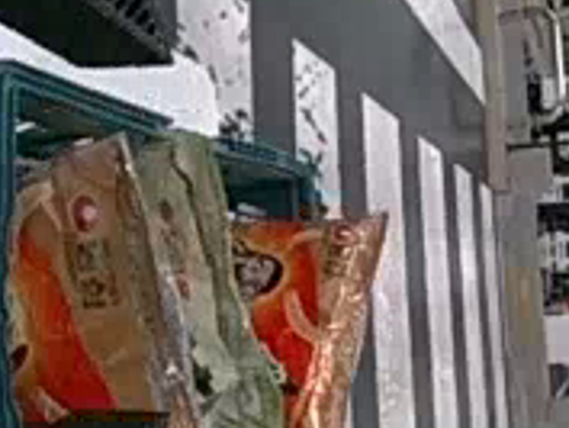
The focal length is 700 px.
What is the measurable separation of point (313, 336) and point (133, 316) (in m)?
0.179

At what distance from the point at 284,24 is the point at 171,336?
2.509m

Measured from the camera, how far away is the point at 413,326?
3.743m

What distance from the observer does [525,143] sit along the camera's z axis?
6.519 meters

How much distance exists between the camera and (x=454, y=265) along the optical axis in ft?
15.575

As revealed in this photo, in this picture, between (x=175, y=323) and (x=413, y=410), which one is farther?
(x=413, y=410)

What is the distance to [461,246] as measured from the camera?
4.939 meters

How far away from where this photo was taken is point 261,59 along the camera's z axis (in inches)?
97.84

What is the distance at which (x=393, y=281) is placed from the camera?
11.554ft

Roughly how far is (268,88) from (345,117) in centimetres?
70.3

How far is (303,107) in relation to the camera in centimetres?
274.9

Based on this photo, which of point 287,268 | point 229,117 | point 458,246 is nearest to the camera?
point 287,268

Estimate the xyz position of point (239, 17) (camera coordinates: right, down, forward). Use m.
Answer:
(-0.136, -0.643, 2.375)

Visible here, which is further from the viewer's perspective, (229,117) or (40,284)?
(229,117)

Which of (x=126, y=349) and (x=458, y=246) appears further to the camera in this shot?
(x=458, y=246)

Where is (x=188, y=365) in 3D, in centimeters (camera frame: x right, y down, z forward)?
(-3.7, 6.0, 28.5)

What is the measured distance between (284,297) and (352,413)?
255.6 centimetres

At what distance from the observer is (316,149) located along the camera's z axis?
2813 mm

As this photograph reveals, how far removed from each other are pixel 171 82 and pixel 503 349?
591.7cm

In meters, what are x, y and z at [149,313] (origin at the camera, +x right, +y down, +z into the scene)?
(-0.049, 0.038, 0.274)

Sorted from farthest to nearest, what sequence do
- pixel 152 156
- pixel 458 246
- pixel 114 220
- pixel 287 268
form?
pixel 458 246 → pixel 287 268 → pixel 152 156 → pixel 114 220

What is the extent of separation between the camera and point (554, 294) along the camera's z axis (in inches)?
356.28

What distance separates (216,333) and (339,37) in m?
3.004
